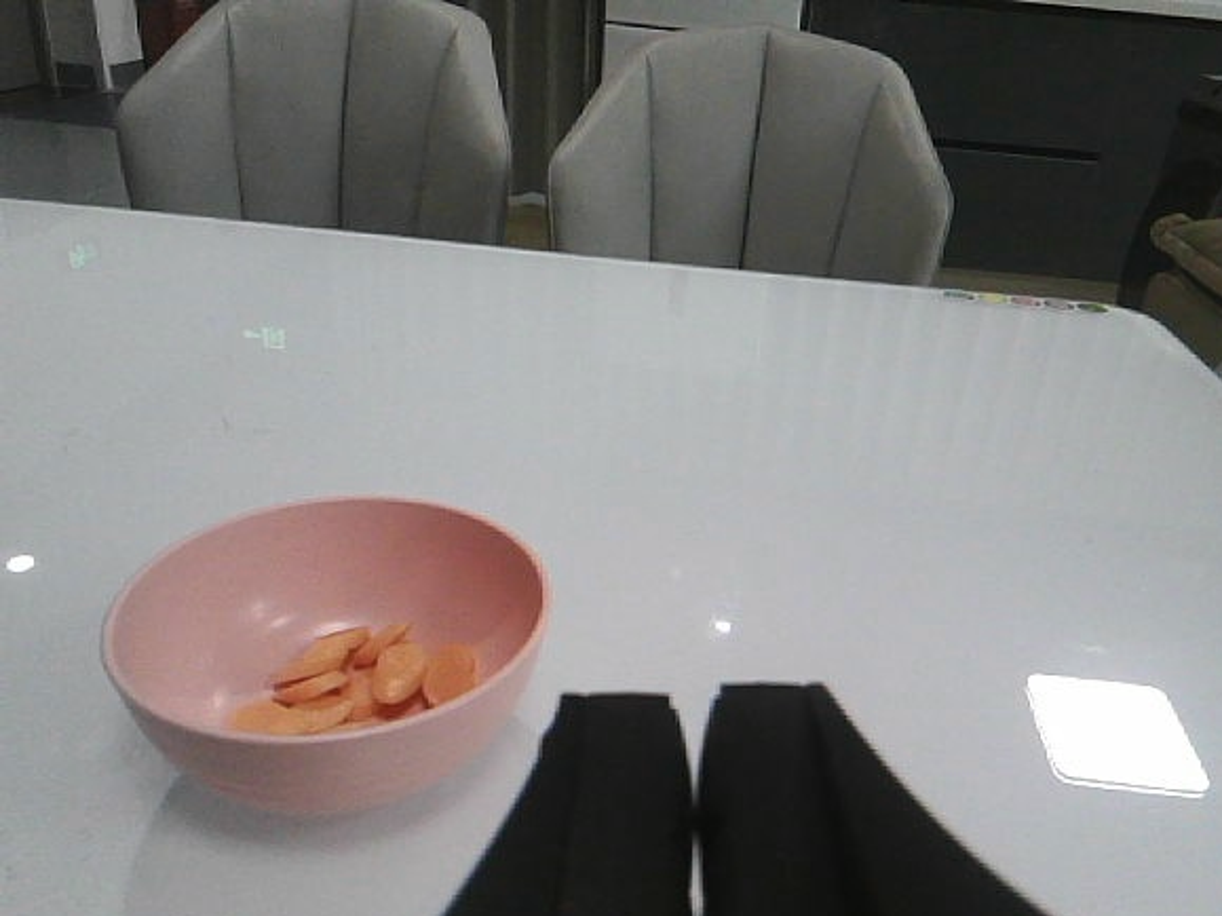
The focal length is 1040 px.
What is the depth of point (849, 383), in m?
0.699
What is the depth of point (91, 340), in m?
0.656
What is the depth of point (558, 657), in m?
0.413
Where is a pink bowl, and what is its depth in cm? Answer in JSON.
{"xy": [233, 602], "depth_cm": 37.3}
